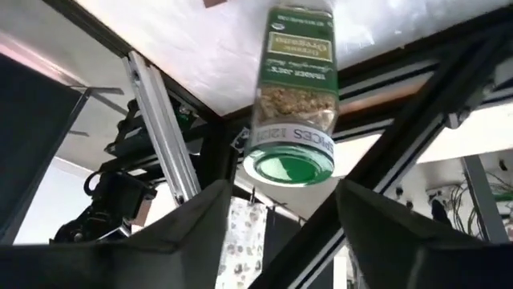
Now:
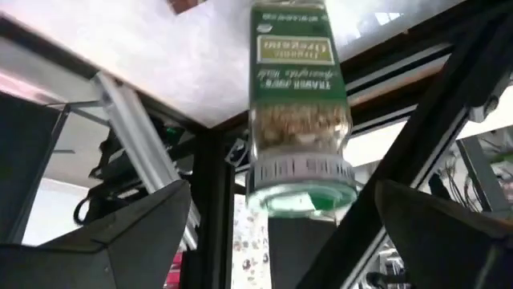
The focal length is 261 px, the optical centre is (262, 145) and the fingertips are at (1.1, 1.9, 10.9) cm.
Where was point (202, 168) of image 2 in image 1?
[209, 153]
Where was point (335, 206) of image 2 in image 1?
[316, 179]
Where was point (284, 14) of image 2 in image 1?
[296, 18]
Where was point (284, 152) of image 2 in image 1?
[278, 122]
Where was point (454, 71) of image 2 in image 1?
[433, 87]
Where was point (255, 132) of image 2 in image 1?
[257, 107]
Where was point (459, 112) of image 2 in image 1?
[436, 117]
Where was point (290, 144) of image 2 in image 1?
[284, 119]
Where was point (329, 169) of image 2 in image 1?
[314, 139]
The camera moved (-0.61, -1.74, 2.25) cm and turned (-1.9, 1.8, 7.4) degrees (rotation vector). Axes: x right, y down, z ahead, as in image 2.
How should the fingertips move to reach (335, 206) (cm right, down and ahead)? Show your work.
Same point in image 1: (316, 179)
Lens distortion: small
With the camera's turn undone = (316, 179) rotated by (1.9, -1.8, -7.4) degrees = (311, 163)
Parallax in y = 163 - 206 = -43 px
Pixels from centre = 163 - 145 = 18 px
Depth = (focal length * move down - pixels from centre * move ahead) / parallax = (261 * (-1.74) - 18 * 2.25) / (-43) = (-454.14 - 40.5) / (-43) = -494.64 / (-43) = 11.5 cm
Right of the camera = (x - centre x) * depth / focal length = (335 - 262) * 11.5 / 261 = 3.2 cm
Down from the camera = (y - centre y) * depth / focal length = (206 - 145) * 11.5 / 261 = 2.7 cm
From the fingertips = (right, down, depth) - fingertips = (3.2, 2.7, 11.5) - (1.1, 1.9, 10.9) = (2.1, 0.8, 0.6) cm
Between the fingers? maybe
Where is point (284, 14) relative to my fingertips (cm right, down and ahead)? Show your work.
Same point in image 1: (296, 18)
Lens distortion: small
With the camera's turn undone = (296, 18) rotated by (1.9, -1.8, -7.4) degrees = (271, 5)
Parallax in x = 271 - 284 = -13 px
Pixels from centre = 271 - 262 = 9 px
Depth = (focal length * move right - pixels from centre * move ahead) / parallax = (261 * (-0.61) - 9 * 2.25) / (-13) = (-159.21 - 20.25) / (-13) = -179.46 / (-13) = 13.8 cm
Right of the camera = (x - centre x) * depth / focal length = (284 - 262) * 13.8 / 261 = 1.2 cm
Down from the camera = (y - centre y) * depth / focal length = (14 - 145) * 13.8 / 261 = -6.9 cm
From the fingertips = (right, down, depth) - fingertips = (1.2, -6.9, 13.8) - (1.1, 1.9, 10.9) = (0.1, -8.8, 2.9) cm
Between the fingers? no
